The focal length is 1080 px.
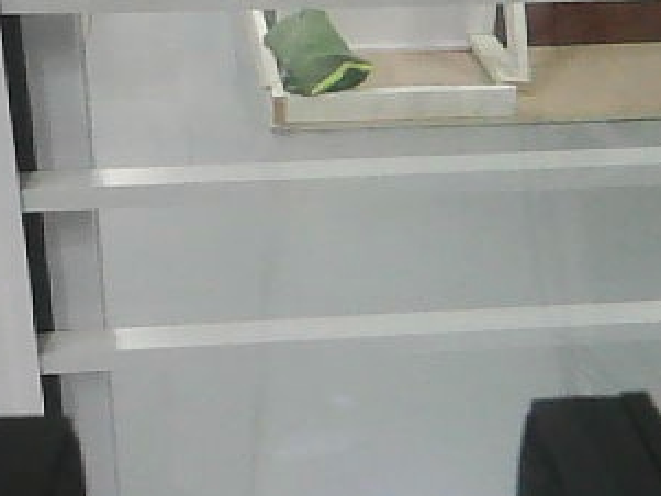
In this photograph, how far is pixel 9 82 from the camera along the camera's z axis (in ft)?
1.140

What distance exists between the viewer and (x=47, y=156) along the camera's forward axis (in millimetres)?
363

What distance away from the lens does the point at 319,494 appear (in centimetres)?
45.9

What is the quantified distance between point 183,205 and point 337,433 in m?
0.122

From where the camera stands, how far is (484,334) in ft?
1.354

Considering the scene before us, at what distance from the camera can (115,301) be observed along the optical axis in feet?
1.295

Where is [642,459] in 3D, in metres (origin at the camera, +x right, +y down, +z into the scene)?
(0.028, 0.019, 0.101)

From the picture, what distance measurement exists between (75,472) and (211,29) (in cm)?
26.2

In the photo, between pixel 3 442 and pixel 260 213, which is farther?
pixel 260 213

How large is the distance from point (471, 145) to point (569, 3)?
5.9cm

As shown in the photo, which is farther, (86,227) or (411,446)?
(411,446)

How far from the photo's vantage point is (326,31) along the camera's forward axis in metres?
0.353

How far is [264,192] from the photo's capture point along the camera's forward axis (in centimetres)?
37.7

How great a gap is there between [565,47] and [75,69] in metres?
0.163

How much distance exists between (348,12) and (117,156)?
0.092 metres

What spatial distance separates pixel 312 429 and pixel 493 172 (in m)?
0.132

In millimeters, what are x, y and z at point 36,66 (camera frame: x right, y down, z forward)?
(-96, -59, 349)

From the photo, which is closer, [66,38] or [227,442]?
[66,38]

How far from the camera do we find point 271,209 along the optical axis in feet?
1.260

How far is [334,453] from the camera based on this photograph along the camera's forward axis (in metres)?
0.445

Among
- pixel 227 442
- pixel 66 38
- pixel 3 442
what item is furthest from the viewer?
pixel 227 442

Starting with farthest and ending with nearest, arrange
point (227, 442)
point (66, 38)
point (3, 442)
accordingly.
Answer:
point (227, 442), point (66, 38), point (3, 442)

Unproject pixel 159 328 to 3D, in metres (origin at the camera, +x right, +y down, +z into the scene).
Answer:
(-0.064, 0.030, 0.404)
